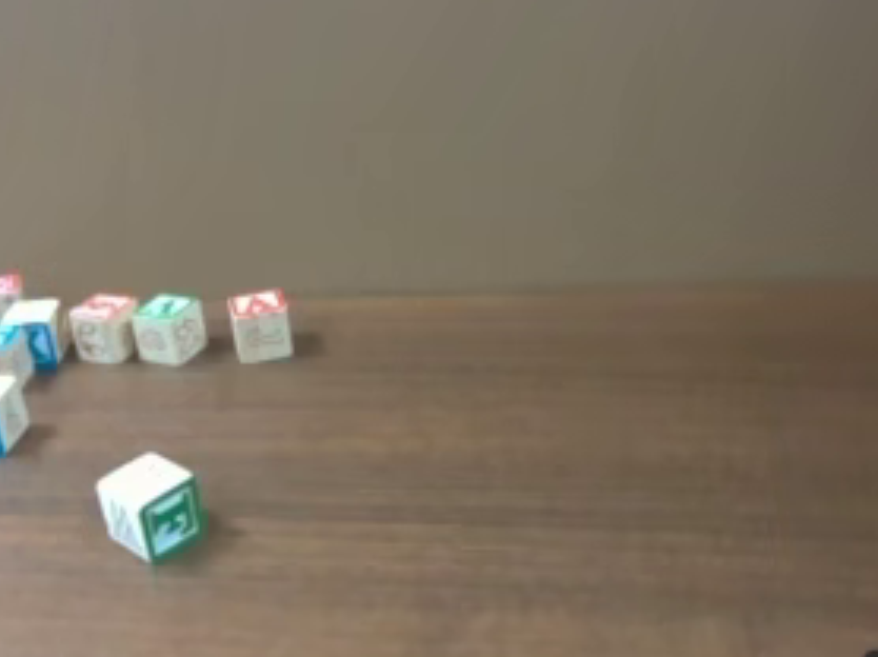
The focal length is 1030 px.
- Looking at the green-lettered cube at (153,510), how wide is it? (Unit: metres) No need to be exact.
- ~0.04m.
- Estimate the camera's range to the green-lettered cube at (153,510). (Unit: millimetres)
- ~413mm.
